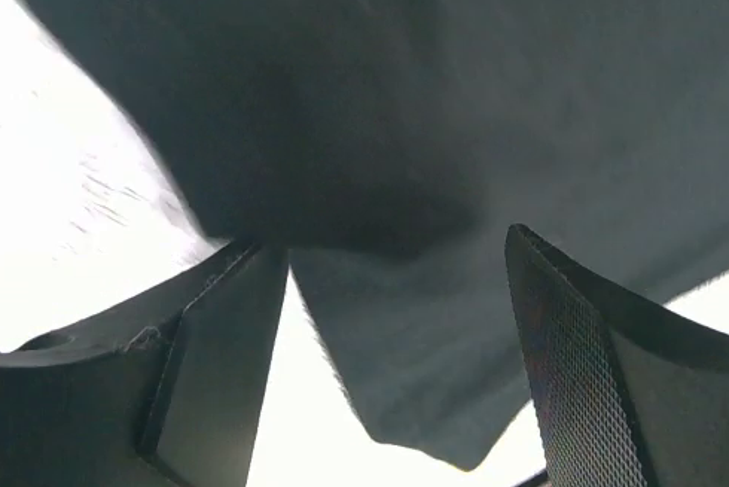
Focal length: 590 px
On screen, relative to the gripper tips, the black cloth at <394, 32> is higher.
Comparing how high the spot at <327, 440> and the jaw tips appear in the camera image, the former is lower.
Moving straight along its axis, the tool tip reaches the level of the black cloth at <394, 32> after 2 centimeters.
